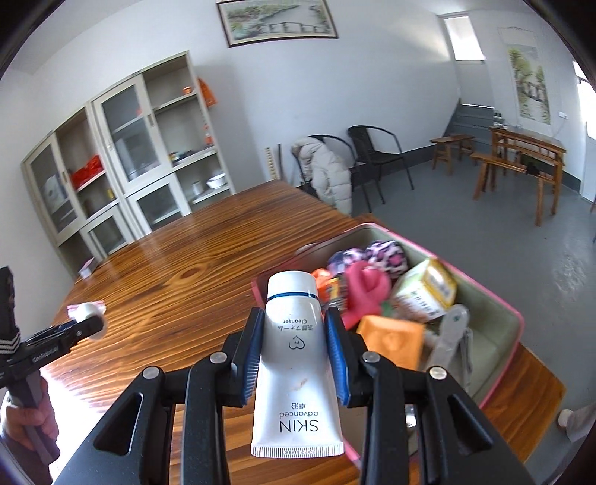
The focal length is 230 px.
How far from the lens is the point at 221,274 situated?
1.321 feet

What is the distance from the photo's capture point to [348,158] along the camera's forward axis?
2316mm

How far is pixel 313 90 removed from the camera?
6.109 feet

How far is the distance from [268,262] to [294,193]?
0.322 metres

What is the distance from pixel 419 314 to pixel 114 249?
2111mm

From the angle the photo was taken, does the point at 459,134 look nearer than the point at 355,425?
No

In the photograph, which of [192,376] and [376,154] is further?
[376,154]

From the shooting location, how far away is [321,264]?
307mm

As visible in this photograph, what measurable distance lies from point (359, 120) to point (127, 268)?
256.2 centimetres

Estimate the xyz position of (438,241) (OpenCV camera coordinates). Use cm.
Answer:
(106.6, -9.4, 143.2)

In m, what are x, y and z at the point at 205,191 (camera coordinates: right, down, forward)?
(-0.734, -0.533, 1.790)

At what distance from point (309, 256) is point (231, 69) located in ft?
6.940

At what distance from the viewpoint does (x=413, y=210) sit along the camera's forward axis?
1.843 m

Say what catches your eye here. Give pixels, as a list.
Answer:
- pink tin (497, 302)

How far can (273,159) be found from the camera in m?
1.982

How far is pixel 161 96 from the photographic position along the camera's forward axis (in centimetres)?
133.1

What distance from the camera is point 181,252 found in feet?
1.748
